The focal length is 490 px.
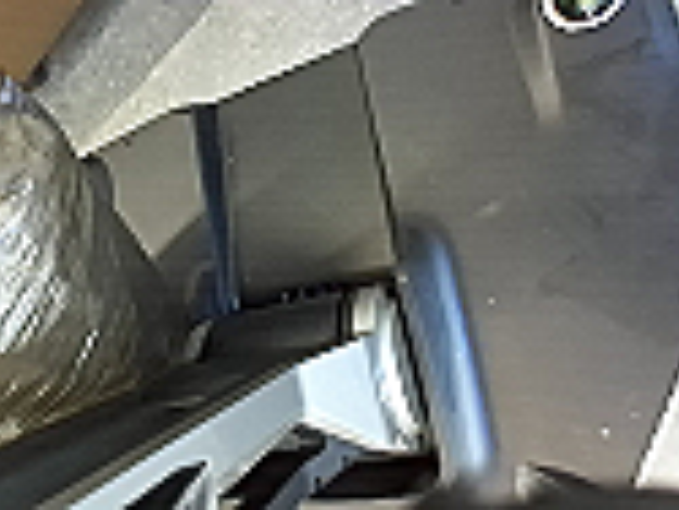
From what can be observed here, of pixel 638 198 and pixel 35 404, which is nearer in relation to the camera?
pixel 35 404

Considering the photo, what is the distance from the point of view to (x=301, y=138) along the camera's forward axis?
20.23 inches

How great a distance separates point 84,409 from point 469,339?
273mm

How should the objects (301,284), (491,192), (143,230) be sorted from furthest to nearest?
(143,230)
(301,284)
(491,192)

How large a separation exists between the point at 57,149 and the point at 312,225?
27.0 centimetres

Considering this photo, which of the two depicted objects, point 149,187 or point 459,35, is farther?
point 149,187

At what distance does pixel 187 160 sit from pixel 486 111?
302 millimetres

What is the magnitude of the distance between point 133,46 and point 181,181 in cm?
53.9

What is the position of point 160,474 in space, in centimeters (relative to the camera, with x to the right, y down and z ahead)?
(-6.5, 8.0, 17.3)

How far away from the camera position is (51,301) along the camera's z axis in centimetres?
24.3

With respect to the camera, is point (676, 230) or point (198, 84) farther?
point (198, 84)

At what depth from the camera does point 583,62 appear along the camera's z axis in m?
0.38

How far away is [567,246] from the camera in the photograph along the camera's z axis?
38.2 cm

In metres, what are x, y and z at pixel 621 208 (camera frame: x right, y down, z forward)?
(0.202, -0.033, 0.372)

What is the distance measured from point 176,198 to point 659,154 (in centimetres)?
42.9

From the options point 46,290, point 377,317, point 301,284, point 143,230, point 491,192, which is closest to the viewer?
point 46,290

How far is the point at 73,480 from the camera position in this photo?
0.531 feet

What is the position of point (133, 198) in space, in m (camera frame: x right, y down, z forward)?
(-0.235, -0.065, 0.540)

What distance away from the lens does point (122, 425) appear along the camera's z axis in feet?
0.69

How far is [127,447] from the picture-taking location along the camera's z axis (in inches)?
7.10

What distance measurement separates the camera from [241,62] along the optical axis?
747 mm

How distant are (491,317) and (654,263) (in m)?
0.11

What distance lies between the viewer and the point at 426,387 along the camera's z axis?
0.36 meters
